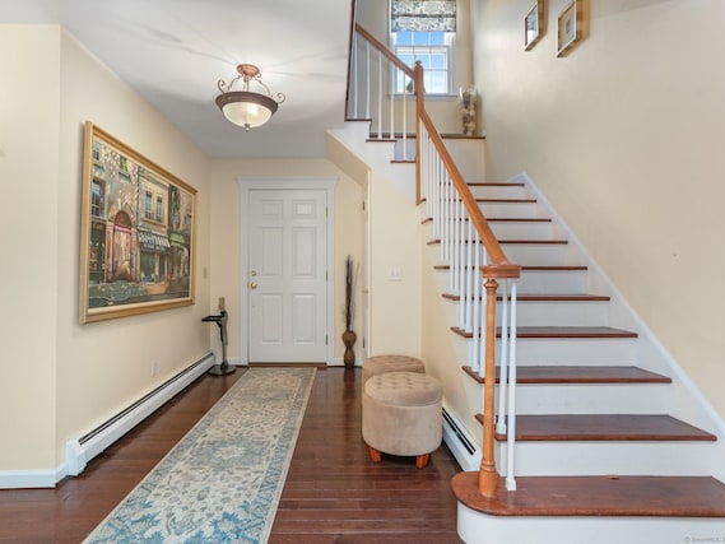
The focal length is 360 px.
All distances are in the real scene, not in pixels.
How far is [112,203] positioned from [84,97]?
0.62m

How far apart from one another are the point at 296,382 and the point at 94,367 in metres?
1.80

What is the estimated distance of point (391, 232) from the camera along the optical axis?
333cm

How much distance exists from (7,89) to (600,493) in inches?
135

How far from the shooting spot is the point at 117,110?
2.35 m

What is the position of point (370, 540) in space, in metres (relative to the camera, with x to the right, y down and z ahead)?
(0.03, 1.14, 1.54)

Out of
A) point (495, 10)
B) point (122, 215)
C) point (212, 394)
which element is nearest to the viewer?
point (122, 215)

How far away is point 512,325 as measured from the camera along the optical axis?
1540 millimetres

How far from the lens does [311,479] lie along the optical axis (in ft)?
6.42

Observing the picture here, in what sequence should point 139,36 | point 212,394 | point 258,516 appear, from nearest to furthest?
point 258,516, point 139,36, point 212,394

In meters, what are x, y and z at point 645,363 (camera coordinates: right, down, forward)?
(1.54, 0.50, 2.07)

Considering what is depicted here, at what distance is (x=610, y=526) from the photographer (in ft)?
4.82

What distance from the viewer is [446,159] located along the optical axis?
244 centimetres

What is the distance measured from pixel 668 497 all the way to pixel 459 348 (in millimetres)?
1030

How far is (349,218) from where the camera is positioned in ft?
13.8

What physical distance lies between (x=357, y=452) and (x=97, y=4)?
110 inches

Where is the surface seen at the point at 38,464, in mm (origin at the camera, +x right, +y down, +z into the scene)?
(-1711, 1015, 1825)

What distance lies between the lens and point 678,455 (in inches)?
66.4

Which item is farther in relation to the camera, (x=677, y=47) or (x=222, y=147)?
(x=222, y=147)

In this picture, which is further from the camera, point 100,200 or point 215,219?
point 215,219

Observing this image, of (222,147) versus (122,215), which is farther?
(222,147)

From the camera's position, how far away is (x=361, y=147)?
3.37 metres

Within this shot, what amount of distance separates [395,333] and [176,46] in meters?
2.64
